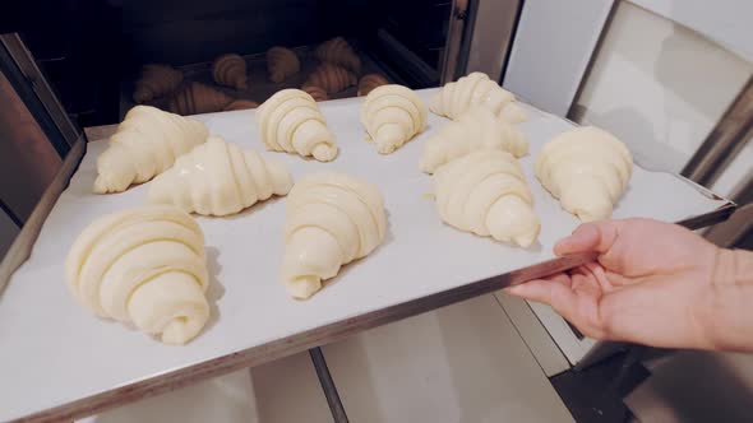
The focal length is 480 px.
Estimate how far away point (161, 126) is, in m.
0.56
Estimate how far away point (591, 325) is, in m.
0.48
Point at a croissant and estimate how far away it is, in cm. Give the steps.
Position in the image: (143, 272)
Endpoints: (77, 238), (208, 305)
Span in pixels = sqrt((208 - 77)^2 + (305 - 238)^2) = 147 px
Actual span ≈ 12.0 cm
Distance from the camera = focal length * actual span / span in pixels = 480 * 12.0 / 147 = 39.2 cm
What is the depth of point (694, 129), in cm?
53.9
